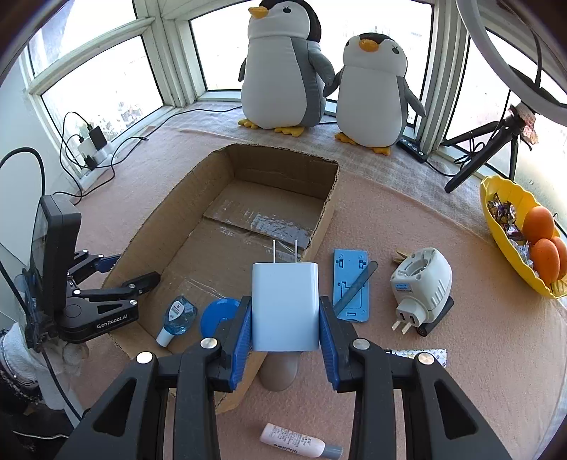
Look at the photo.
[INFO] camera proximity pixel (x=364, y=358) vs pixel (x=265, y=326): Pixel (x=364, y=358)
[INFO] pixel (x=330, y=215) to pixel (x=462, y=227) dist: 208 millimeters
[INFO] viewer distance to pixel (x=227, y=342): 79 millimeters
